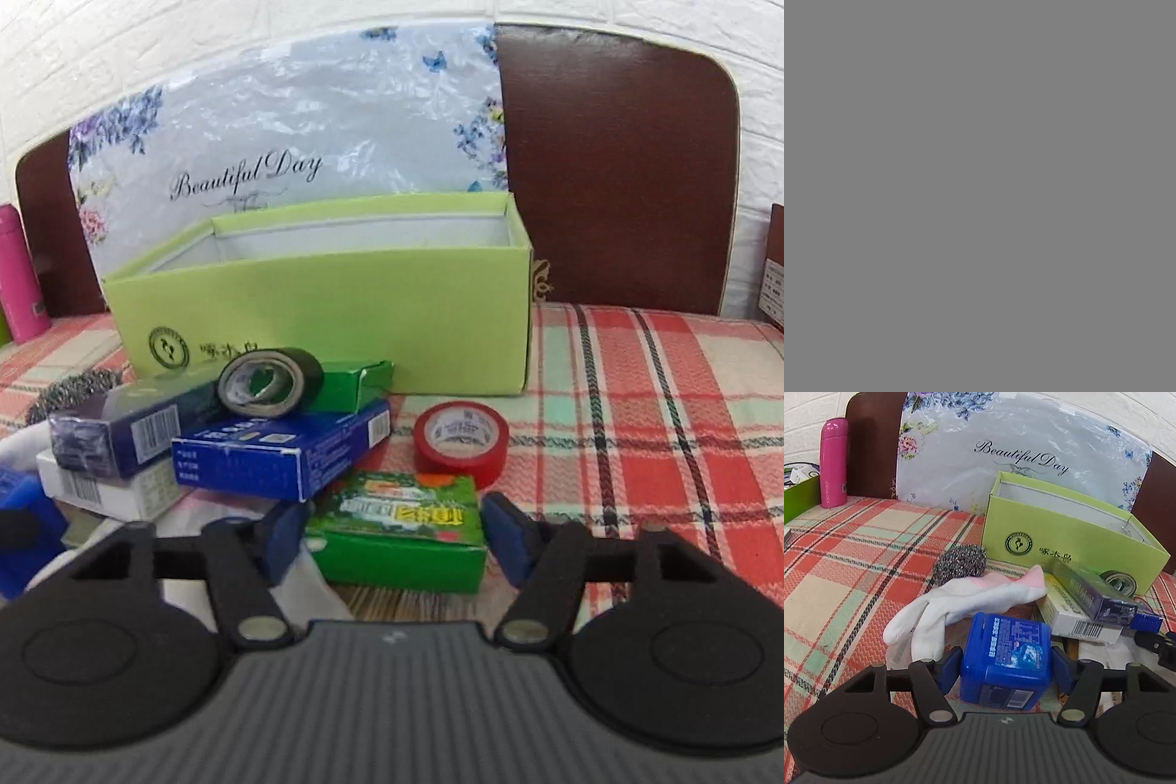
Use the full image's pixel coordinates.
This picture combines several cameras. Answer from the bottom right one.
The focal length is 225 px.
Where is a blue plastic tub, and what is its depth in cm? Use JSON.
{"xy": [1006, 657], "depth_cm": 12.8}
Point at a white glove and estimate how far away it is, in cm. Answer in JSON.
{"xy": [949, 609], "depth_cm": 16.7}
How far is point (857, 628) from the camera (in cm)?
17.5
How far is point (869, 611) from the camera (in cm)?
19.2
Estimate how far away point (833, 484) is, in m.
0.314
